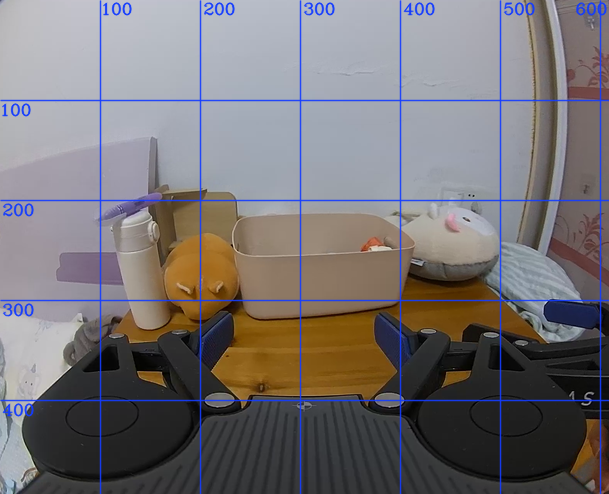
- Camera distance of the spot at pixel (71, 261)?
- approx. 64.0 cm
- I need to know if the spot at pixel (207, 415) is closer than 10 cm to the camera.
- yes
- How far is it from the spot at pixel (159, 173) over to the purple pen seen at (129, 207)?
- approx. 39.4 cm
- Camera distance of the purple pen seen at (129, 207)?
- approx. 34.8 cm
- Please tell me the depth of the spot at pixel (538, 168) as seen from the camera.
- approx. 73.7 cm
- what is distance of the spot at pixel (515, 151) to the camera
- approx. 73.4 cm
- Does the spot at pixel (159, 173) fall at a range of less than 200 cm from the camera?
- yes
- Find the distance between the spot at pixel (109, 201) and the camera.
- approx. 62.4 cm
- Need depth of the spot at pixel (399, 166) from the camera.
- approx. 73.6 cm
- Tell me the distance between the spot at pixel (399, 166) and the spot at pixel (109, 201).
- approx. 78.4 cm
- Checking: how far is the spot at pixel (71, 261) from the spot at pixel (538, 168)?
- approx. 154.4 cm
